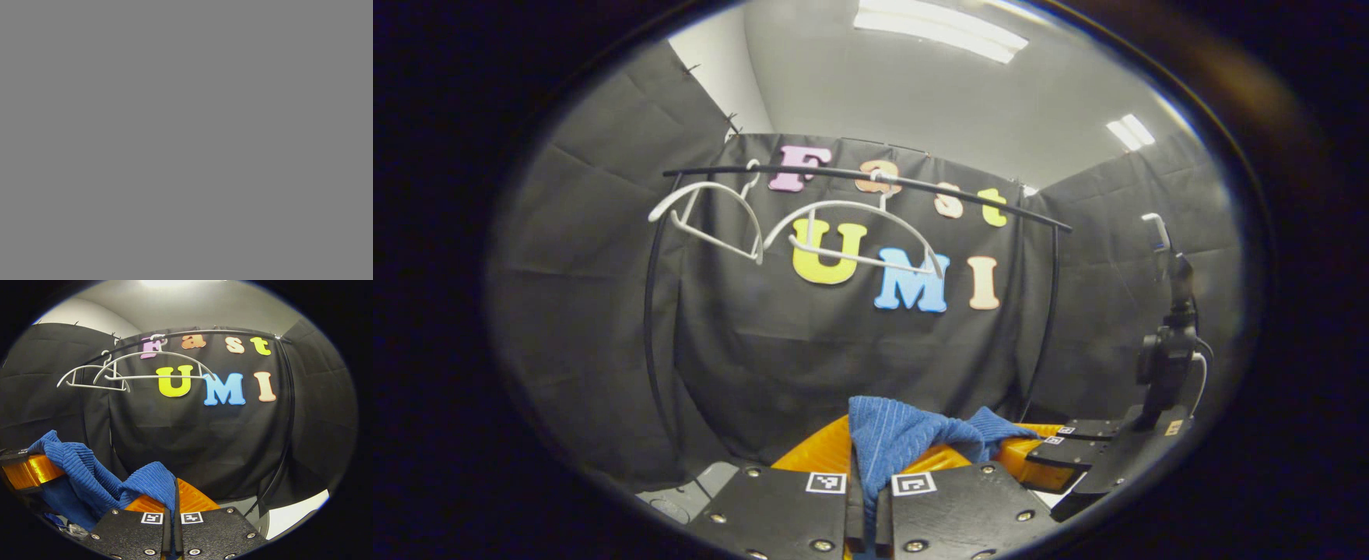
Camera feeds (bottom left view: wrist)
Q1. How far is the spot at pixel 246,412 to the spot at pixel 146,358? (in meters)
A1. 1.040

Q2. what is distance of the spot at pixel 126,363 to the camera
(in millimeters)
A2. 1028

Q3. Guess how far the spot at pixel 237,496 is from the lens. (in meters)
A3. 1.007

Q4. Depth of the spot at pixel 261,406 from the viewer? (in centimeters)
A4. 91.1

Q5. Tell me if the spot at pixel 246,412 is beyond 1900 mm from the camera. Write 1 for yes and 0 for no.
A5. 0

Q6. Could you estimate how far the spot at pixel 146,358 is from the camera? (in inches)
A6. 39.5

